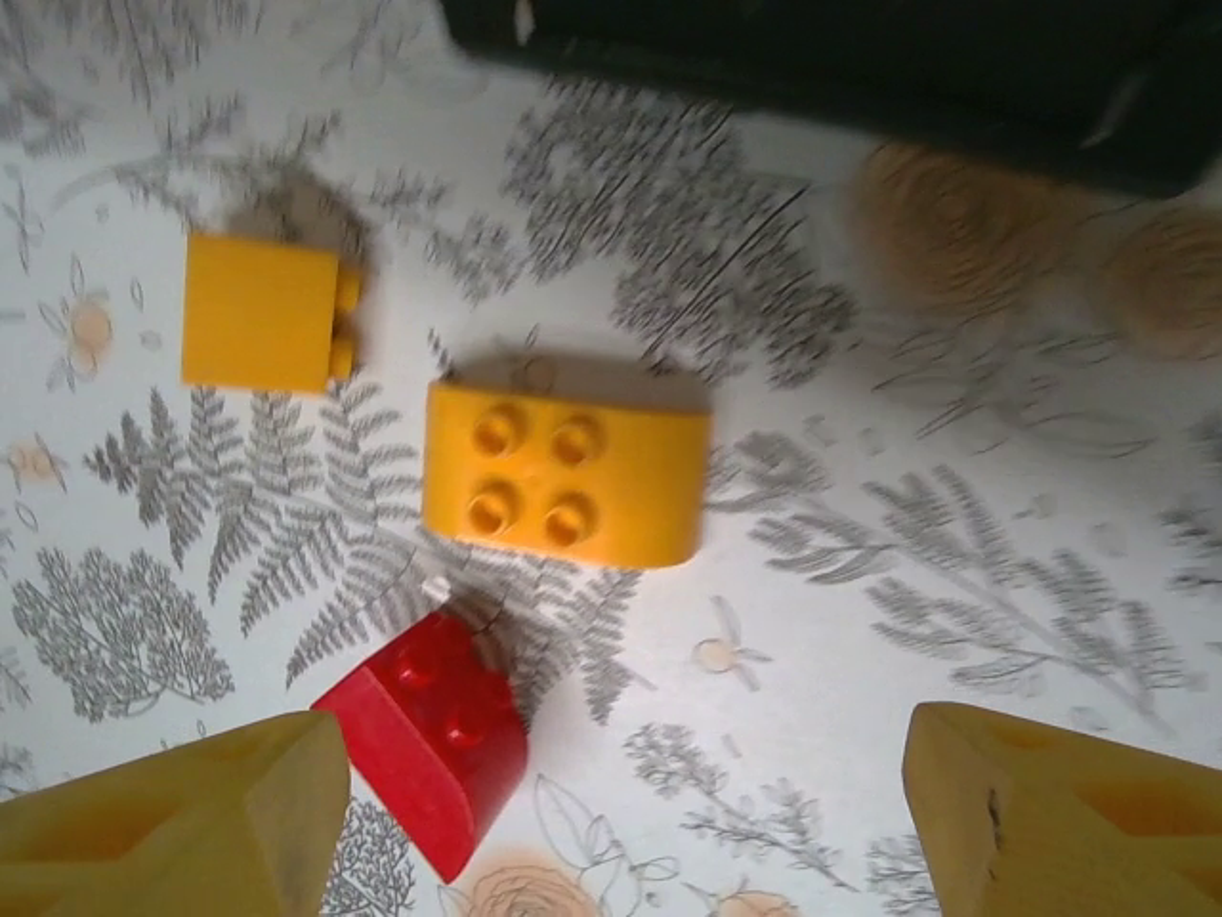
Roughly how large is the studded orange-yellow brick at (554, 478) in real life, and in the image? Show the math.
Physical size: about 5.9 cm
Edges: (424, 463), (701, 496)
Apparent size = sqrt((701 - 424)^2 + (496 - 463)^2) = 279 px
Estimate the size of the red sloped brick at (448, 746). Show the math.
Physical size: about 4.4 cm
Edges: (377, 653), (498, 811)
Apparent size = sqrt((498 - 377)^2 + (811 - 653)^2) = 199 px
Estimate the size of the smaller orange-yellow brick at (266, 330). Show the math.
Physical size: about 3.2 cm
Edges: (262, 391), (274, 240)
Apparent size = sqrt((274 - 262)^2 + (391 - 240)^2) = 151 px
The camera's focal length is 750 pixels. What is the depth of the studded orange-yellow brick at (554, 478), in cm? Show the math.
Depth = focal length * physical size / apparent size = 750 * 5.9 / 279 = 15.9 cm
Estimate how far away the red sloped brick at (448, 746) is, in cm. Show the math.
Depth = focal length * physical size / apparent size = 750 * 4.4 / 199 = 16.6 cm
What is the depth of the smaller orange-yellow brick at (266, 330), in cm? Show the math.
Depth = focal length * physical size / apparent size = 750 * 3.2 / 151 = 15.9 cm
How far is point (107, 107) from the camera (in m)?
0.184
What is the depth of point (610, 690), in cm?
17.3
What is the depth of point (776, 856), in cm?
16.9
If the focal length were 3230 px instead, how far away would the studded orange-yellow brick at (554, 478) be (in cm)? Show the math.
Depth = focal length * physical size / apparent size = 3230 * 5.9 / 279 = 68.3 cm
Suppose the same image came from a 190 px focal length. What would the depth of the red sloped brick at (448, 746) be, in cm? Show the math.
Depth = focal length * physical size / apparent size = 190 * 4.4 / 199 = 4.2 cm
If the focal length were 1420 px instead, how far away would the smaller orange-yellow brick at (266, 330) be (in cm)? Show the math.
Depth = focal length * physical size / apparent size = 1420 * 3.2 / 151 = 30.1 cm
